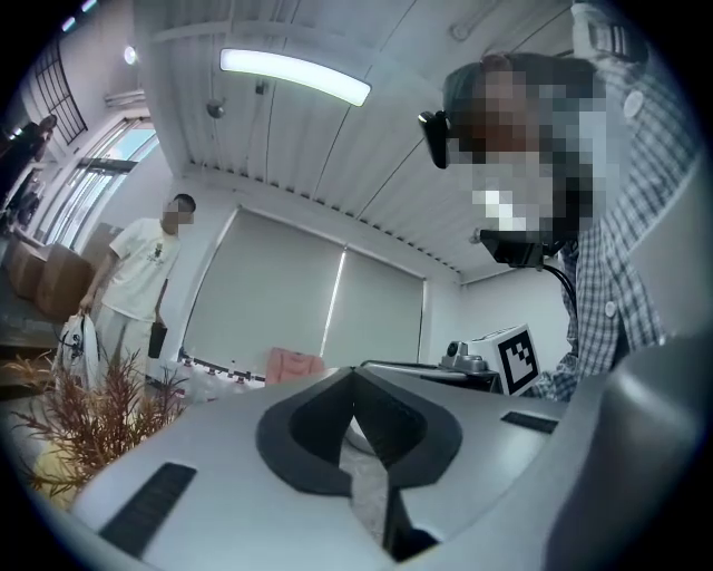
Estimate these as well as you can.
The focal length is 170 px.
[INFO] point (328, 312) depth (from camera) (m): 2.30
[INFO] measured distance point (482, 297) to point (409, 320) (m): 1.74
[INFO] point (313, 180) z distance from camera (m): 1.95
[INFO] measured depth of point (400, 191) (m): 1.87
[INFO] nearer the camera, point (432, 265) or point (303, 373): point (303, 373)
[INFO] distance camera to point (409, 320) (m): 2.83
